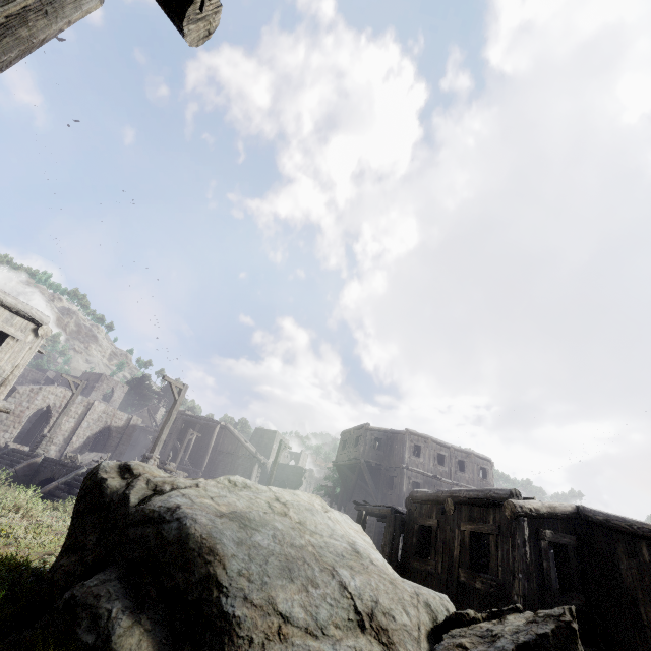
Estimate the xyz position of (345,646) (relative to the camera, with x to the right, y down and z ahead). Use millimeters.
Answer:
(249, 4025, 4082)

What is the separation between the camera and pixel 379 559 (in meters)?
6.07

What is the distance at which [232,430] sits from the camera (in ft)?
132

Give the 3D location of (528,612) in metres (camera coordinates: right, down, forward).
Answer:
(3.12, 4.42, 5.01)

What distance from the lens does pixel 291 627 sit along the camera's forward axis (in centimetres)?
391

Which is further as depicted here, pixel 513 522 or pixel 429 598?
pixel 513 522

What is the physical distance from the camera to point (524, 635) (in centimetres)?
407

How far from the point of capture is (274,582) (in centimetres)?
423

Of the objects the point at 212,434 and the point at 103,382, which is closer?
the point at 212,434

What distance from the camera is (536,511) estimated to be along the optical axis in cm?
838

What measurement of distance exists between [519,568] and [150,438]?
172 ft

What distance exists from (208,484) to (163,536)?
1.67m

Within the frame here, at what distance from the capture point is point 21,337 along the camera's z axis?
10578mm

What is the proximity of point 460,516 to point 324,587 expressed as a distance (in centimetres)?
679

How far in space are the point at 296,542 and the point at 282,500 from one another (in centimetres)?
138

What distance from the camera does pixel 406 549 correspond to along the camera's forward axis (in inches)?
440

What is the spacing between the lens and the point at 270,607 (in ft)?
12.9

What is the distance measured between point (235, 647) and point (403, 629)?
2.63m

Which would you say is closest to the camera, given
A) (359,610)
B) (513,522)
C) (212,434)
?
(359,610)

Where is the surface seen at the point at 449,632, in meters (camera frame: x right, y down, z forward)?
(1.79, 4.45, 4.72)

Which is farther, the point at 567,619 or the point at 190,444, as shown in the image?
the point at 190,444

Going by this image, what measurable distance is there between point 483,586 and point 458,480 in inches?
794

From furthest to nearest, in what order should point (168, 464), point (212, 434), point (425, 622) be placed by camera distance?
1. point (212, 434)
2. point (168, 464)
3. point (425, 622)
